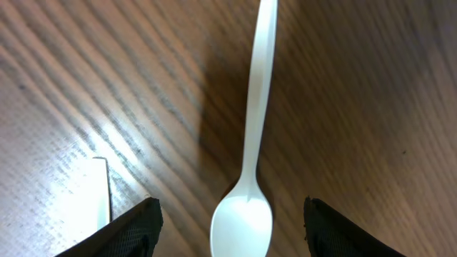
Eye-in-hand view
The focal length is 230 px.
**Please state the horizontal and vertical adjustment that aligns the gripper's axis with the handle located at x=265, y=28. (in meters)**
To line the gripper up with the handle located at x=265, y=28 in its own frame, it should move 0.020 meters to the right and 0.066 meters up.

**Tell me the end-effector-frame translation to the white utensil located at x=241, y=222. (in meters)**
It's 0.008 meters to the right, 0.045 meters down and 0.034 meters forward in the gripper's frame.

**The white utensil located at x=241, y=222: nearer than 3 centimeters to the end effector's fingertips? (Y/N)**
N

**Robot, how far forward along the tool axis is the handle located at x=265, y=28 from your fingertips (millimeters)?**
Looks like 67 millimeters.

